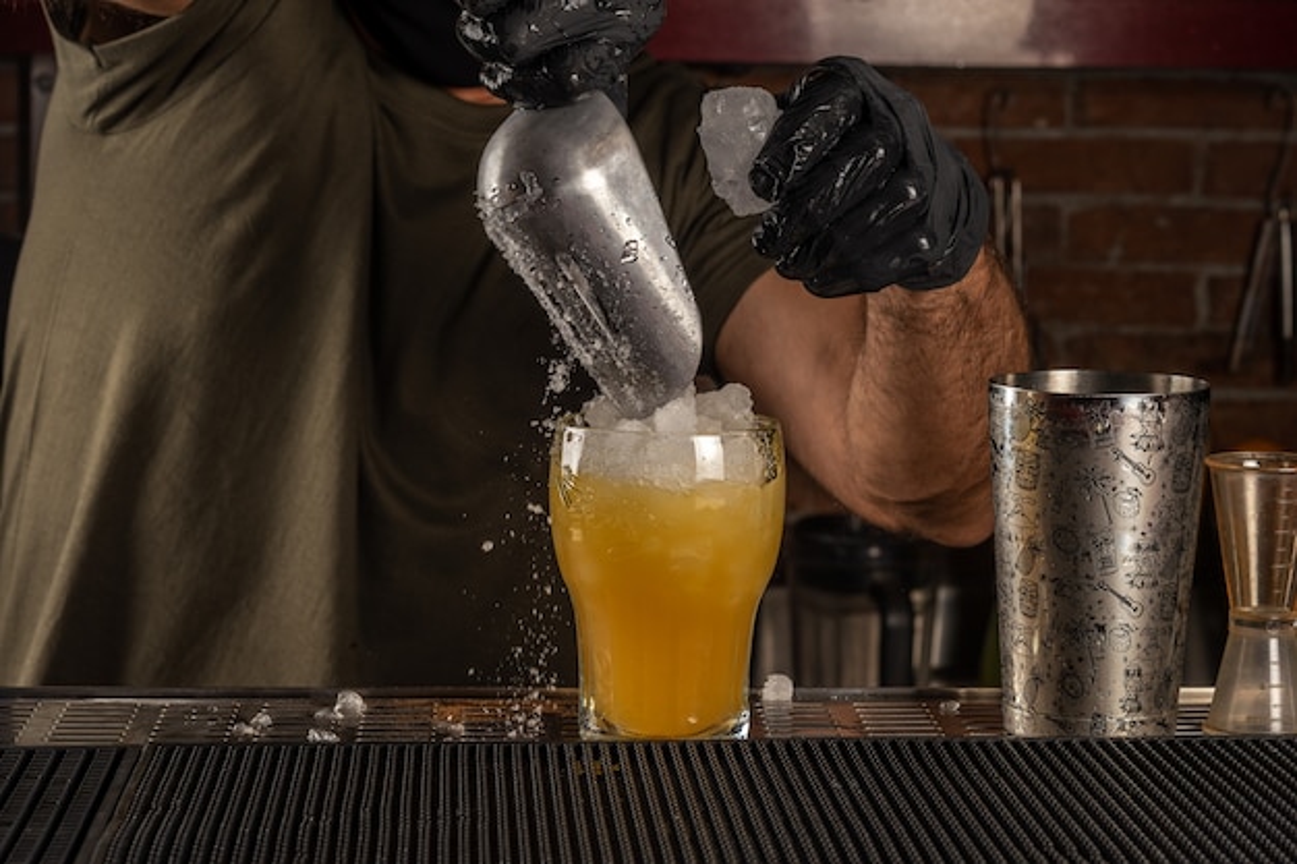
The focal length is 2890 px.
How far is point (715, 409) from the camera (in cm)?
119.2
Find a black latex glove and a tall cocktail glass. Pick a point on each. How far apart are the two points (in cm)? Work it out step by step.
Black latex glove: pixel (865, 187), depth ≈ 124.3 cm
Tall cocktail glass: pixel (666, 568), depth ≈ 118.0 cm
Difference in the image plane ≈ 18.2 cm
Depth difference = 124.3 - 118.0 = 6.3 cm
Total distance = √(difference in the image plane² + depth difference²) = √(18.2² + 6.3²) = 19.3 cm
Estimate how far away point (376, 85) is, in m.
1.799
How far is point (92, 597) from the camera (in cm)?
175.8
